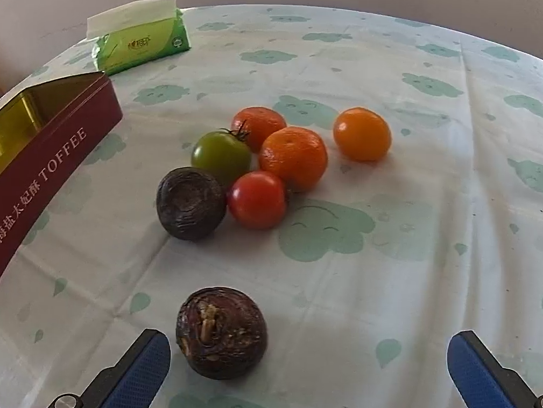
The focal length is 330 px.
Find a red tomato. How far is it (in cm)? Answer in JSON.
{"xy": [257, 195], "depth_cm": 16.9}
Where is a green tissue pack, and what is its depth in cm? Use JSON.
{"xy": [132, 34], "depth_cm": 33.3}
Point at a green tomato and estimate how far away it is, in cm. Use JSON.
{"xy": [224, 156], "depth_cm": 18.3}
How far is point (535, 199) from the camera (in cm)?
20.0
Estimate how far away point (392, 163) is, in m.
0.221
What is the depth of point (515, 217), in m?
0.190
